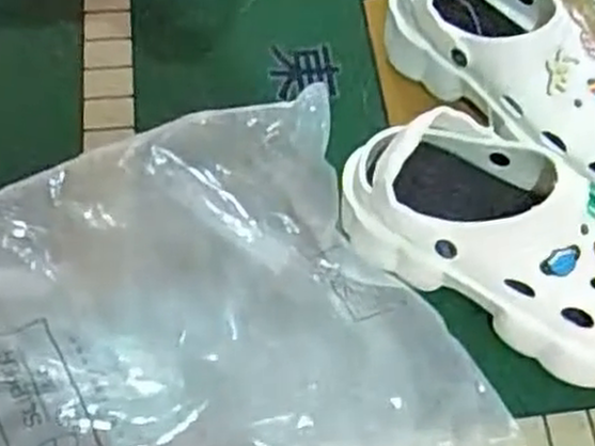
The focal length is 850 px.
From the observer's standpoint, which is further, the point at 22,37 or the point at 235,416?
the point at 22,37

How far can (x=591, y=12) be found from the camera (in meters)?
0.717

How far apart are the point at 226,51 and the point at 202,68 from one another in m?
0.026

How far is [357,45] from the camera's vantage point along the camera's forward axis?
0.707 meters

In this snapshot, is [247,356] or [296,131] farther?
[296,131]

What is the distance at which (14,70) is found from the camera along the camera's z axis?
0.687 m

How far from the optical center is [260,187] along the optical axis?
609mm

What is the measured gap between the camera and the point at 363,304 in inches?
21.73

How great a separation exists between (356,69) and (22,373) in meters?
0.356

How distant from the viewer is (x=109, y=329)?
1.848 feet

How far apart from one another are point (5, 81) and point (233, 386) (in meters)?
0.325

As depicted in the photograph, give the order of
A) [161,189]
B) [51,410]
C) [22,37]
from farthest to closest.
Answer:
[22,37] > [161,189] > [51,410]

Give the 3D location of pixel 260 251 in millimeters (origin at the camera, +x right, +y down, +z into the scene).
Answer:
(-25, 19, 575)

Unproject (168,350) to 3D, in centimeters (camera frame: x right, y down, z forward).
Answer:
(-8.3, 8.3, 55.0)

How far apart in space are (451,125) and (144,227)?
0.717 feet

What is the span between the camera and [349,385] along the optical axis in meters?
0.539

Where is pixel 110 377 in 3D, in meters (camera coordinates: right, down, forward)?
(-0.118, 0.098, 0.540)

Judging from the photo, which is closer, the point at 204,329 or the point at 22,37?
the point at 204,329

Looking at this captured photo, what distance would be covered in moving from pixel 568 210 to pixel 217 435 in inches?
10.26

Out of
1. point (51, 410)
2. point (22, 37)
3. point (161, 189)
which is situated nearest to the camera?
point (51, 410)

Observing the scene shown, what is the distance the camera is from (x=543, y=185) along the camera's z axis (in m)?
0.573

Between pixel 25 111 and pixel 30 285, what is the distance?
17.0 cm

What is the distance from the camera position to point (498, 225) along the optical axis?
53.2 cm
